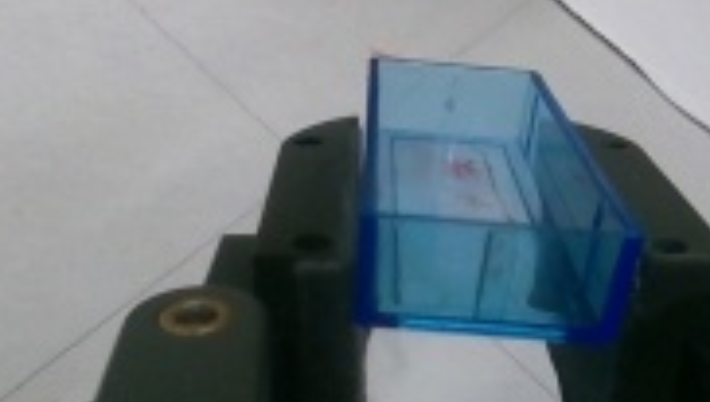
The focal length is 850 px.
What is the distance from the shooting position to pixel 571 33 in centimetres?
24.0

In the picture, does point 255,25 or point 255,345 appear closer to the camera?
point 255,345

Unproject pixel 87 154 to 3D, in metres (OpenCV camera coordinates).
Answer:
(-0.062, -0.011, 0.202)

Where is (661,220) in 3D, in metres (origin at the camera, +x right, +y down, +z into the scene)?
(0.034, 0.002, 0.092)

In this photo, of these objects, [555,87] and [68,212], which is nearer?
[68,212]

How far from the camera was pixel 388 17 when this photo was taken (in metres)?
0.235

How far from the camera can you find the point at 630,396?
8.9 cm

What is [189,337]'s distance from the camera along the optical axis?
3.00 inches

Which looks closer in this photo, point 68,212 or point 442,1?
point 68,212

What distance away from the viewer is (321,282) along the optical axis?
3.30 inches

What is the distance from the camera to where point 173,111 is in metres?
0.211

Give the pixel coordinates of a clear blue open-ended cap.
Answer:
(485, 208)

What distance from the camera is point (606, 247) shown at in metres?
0.087

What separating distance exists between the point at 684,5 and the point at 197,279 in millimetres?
163

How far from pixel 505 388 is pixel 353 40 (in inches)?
3.97

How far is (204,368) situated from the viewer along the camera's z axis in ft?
0.237

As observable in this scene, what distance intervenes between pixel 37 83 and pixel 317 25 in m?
0.072
